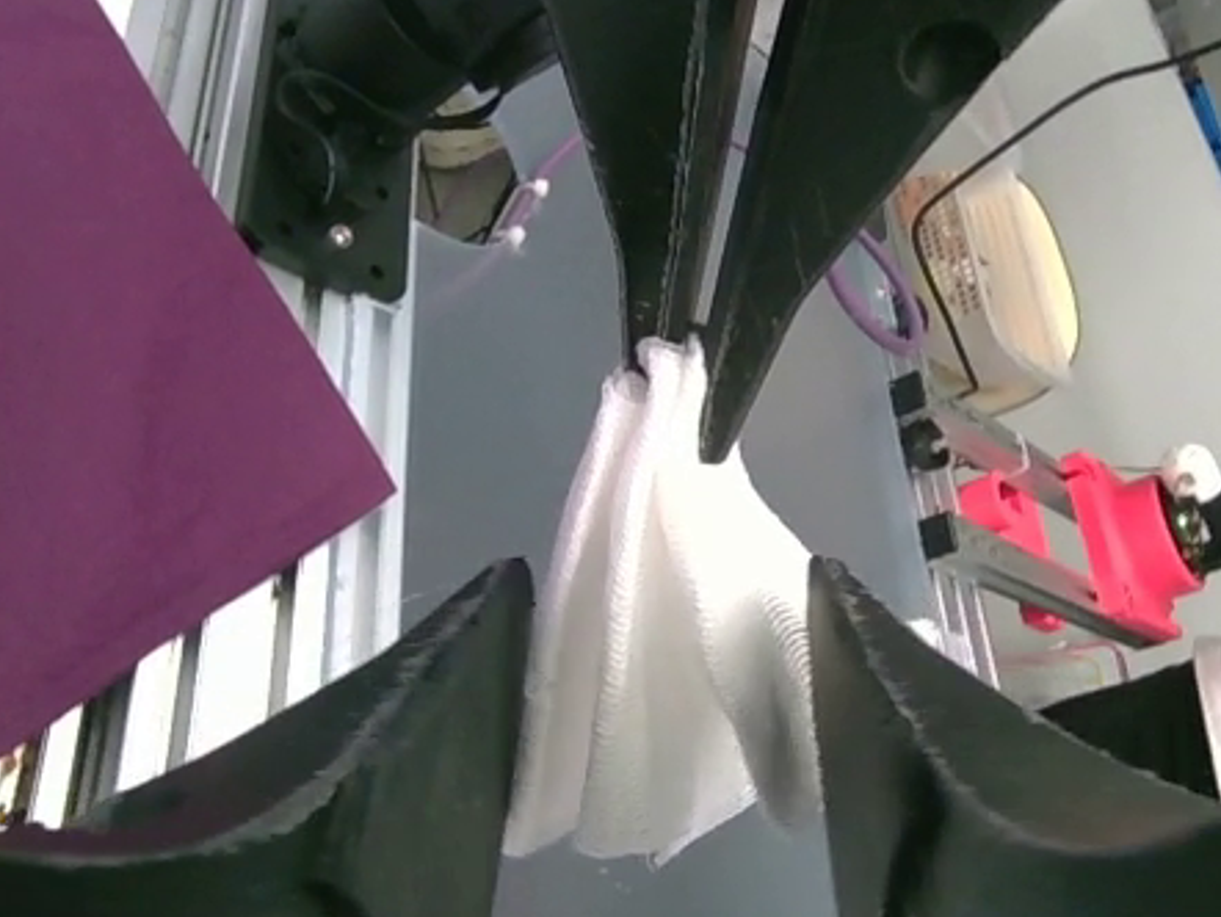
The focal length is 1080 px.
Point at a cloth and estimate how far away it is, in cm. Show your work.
Pixel: (667, 725)
Edge pixels: (661, 860), (681, 350)
Size in pixels = sqrt((681 - 661)^2 + (860 - 350)^2) = 510 px
True size ≈ 6.9 cm
Depth = focal length * true size / size in pixels = 1080 * 6.9 / 510 = 14.6 cm
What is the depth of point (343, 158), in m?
0.44
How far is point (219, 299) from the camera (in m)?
0.37
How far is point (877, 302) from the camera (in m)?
0.83
